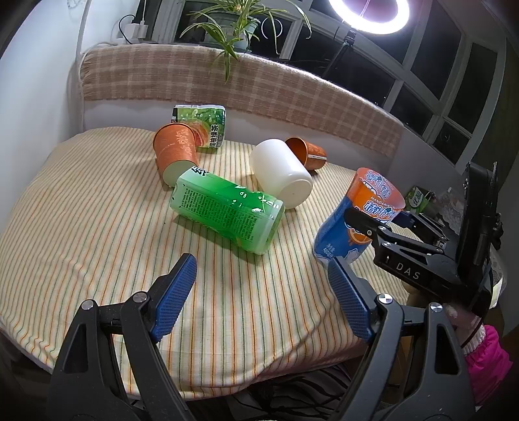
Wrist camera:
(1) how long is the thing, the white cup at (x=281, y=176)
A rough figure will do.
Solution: About 11 centimetres.
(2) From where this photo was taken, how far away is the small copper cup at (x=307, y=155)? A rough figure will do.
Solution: It's about 35 centimetres away.
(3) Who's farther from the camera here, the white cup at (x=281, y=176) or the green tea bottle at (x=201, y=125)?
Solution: Probably the green tea bottle.
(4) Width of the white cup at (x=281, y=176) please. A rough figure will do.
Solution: About 7 centimetres, judging by the image.
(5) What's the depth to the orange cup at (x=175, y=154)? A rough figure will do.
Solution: 24 centimetres from the camera.
